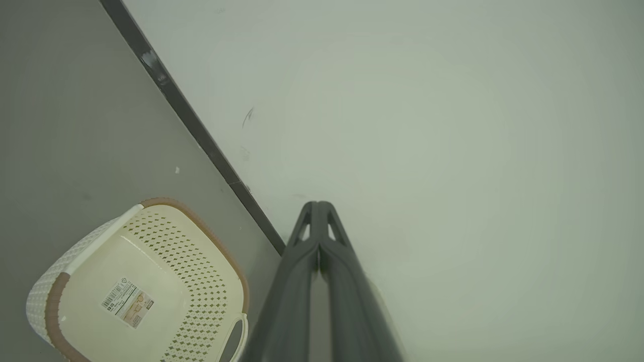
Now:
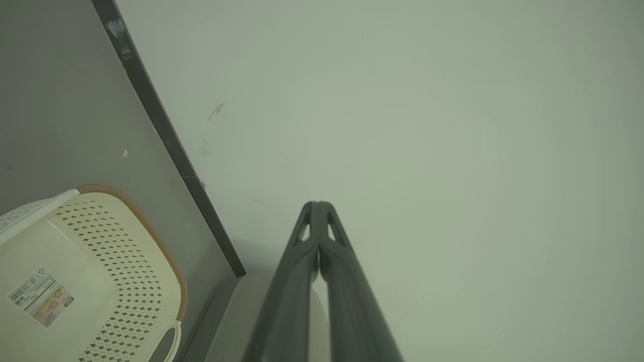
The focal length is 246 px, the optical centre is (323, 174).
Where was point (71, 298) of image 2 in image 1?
[151, 302]
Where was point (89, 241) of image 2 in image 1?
[159, 250]
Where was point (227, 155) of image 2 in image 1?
[265, 157]
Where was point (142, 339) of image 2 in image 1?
[215, 332]
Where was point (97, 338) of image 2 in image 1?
[178, 334]
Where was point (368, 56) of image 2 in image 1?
[385, 31]
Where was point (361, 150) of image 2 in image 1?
[394, 129]
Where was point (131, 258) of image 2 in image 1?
[196, 261]
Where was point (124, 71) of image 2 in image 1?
[163, 97]
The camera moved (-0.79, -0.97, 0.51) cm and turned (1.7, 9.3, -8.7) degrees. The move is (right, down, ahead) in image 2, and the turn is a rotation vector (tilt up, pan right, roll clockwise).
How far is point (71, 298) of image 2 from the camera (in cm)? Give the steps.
Same point in image 1: (151, 302)
Lens distortion: too large to triangulate
Depth ≈ 35.6 cm
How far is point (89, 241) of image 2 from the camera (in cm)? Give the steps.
Same point in image 1: (159, 250)
Lens distortion: too large to triangulate
Depth ≈ 37.8 cm
